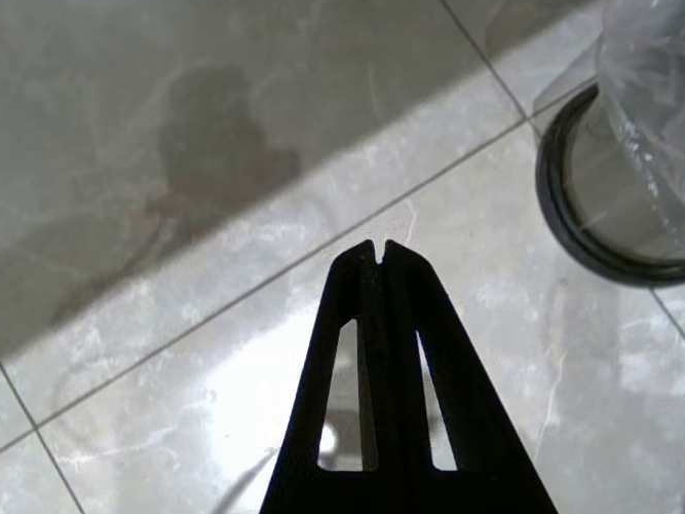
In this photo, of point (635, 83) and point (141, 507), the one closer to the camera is point (635, 83).
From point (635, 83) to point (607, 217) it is 0.203 metres.
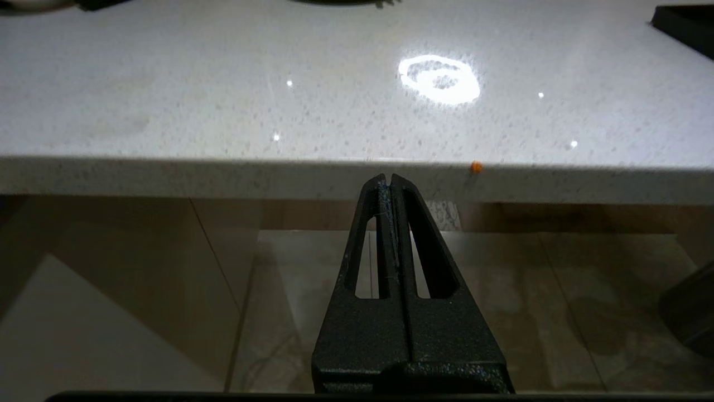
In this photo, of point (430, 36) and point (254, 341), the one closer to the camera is point (430, 36).
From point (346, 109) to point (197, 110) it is 0.118 metres.
